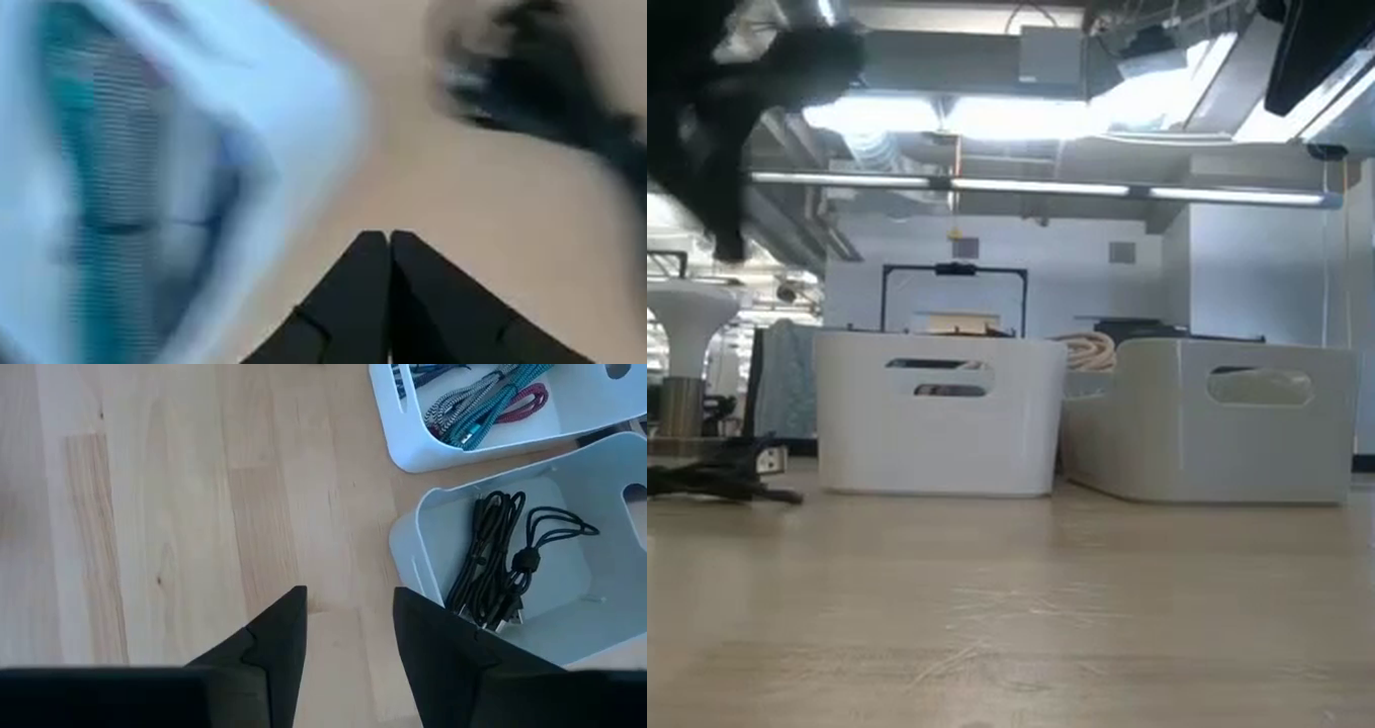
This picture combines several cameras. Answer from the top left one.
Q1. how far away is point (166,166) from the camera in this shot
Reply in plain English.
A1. Point (166,166) lies at roughly 26.6 centimeters from the camera.

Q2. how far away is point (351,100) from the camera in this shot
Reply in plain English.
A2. Point (351,100) lies at roughly 22.1 centimeters from the camera.

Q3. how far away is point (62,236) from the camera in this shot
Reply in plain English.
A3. Point (62,236) lies at roughly 29.8 centimeters from the camera.

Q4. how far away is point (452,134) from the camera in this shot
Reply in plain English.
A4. Point (452,134) lies at roughly 20.9 centimeters from the camera.

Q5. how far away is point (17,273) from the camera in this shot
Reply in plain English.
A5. Point (17,273) lies at roughly 31.3 centimeters from the camera.

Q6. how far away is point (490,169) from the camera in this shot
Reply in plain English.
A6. Point (490,169) lies at roughly 20.7 centimeters from the camera.

